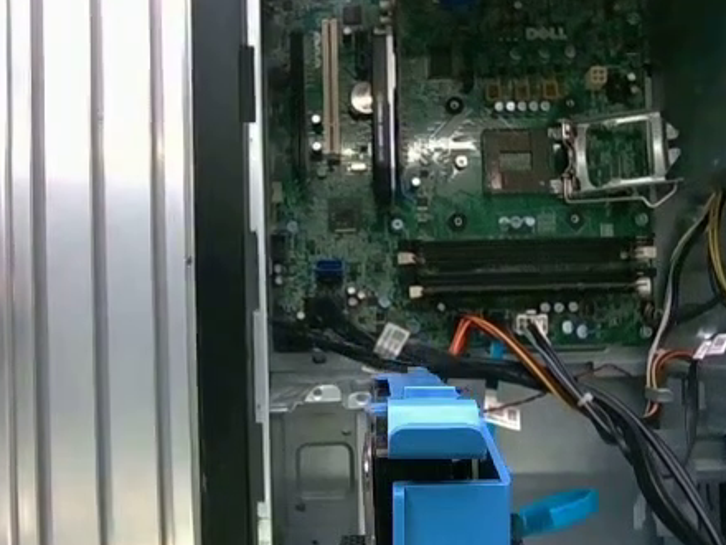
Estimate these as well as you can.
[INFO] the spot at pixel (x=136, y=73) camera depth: 18 inches
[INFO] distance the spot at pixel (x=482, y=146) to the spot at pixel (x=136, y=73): 9 inches
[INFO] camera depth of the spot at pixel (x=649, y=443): 13 inches
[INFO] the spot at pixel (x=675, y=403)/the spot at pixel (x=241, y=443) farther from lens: The spot at pixel (x=675, y=403)
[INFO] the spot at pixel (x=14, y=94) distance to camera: 18 inches
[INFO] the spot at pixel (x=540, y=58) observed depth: 17 inches
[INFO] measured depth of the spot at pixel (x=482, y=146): 17 inches
